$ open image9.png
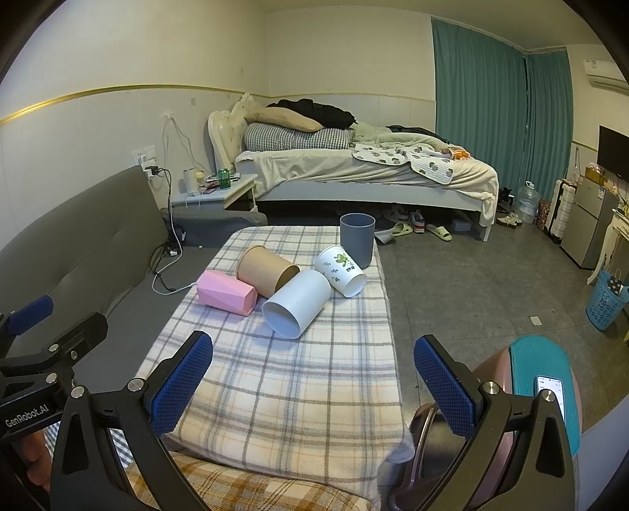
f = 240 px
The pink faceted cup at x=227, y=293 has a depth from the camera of 382 mm.
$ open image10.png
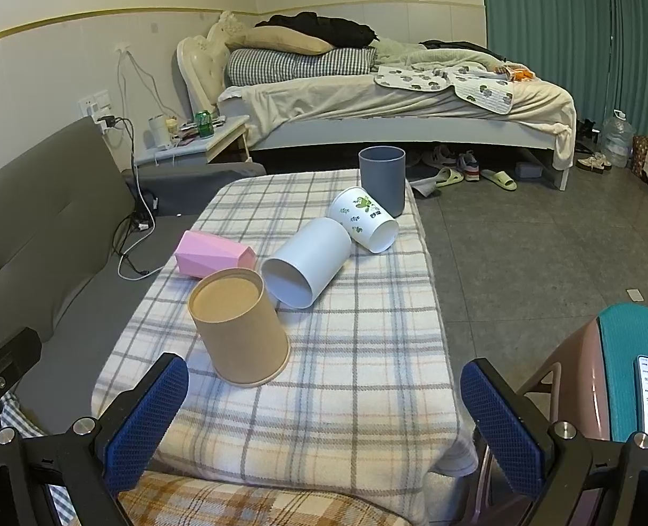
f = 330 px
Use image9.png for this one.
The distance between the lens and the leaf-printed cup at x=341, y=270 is 417 mm.
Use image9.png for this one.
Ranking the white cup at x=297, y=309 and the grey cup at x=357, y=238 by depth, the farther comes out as the grey cup.
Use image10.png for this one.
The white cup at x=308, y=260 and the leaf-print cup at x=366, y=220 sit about 113 mm from each other.
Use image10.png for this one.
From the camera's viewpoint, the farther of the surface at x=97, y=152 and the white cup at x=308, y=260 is the surface at x=97, y=152.
